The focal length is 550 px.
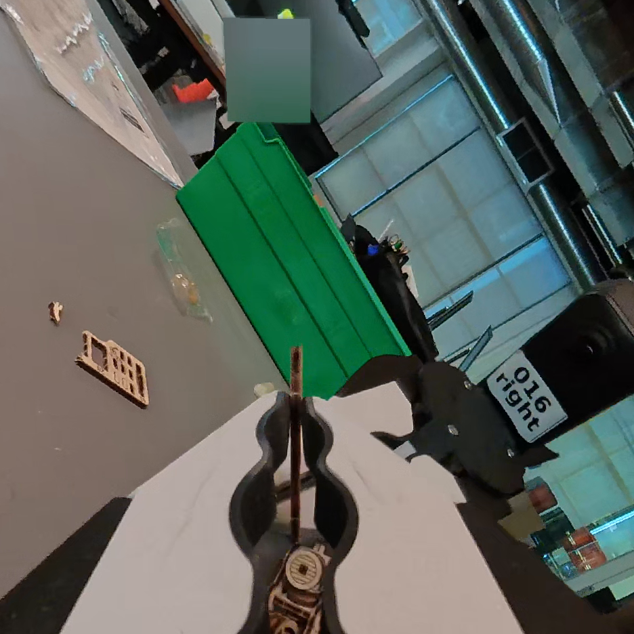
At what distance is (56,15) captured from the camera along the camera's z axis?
0.52 meters

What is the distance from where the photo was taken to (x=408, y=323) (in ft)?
5.71

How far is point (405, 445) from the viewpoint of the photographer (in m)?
0.24

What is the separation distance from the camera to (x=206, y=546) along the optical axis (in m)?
0.08

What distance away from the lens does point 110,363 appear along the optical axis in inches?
9.10

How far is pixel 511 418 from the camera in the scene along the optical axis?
0.27 metres

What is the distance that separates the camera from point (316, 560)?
178 mm

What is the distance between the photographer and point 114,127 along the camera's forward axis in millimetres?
475
